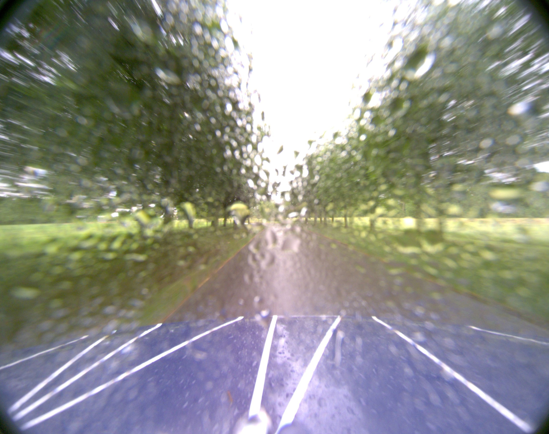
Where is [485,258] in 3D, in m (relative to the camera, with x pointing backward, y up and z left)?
(-8.45, -1.73, -9.19)

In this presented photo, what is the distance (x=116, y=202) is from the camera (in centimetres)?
1671

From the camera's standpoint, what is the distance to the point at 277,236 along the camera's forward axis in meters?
16.5

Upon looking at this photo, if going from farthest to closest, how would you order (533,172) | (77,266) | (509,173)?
(509,173) > (533,172) > (77,266)

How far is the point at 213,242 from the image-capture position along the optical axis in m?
14.6

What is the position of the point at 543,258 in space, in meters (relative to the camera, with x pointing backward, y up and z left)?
(-8.36, -1.72, -11.62)

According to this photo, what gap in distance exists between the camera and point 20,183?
28.9 ft

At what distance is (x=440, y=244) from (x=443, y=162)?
572cm

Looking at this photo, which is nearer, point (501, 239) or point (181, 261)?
point (181, 261)

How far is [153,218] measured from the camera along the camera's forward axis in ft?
88.4

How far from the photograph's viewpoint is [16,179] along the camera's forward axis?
8775 mm

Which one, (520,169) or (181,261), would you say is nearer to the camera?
(181,261)

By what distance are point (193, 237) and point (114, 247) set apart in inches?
242

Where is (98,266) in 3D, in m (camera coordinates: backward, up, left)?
(-7.59, -1.87, 6.97)

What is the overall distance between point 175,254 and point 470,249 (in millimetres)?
16320

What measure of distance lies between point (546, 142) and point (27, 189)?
23.9m

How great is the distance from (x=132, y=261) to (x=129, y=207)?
13.6 metres

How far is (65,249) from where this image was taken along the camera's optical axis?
1072 centimetres

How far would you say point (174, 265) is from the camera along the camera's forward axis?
8.22m

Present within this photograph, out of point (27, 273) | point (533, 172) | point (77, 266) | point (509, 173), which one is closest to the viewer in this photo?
point (27, 273)

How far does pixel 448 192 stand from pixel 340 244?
8.76m

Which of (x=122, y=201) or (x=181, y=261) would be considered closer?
(x=181, y=261)

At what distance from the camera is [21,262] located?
839 centimetres
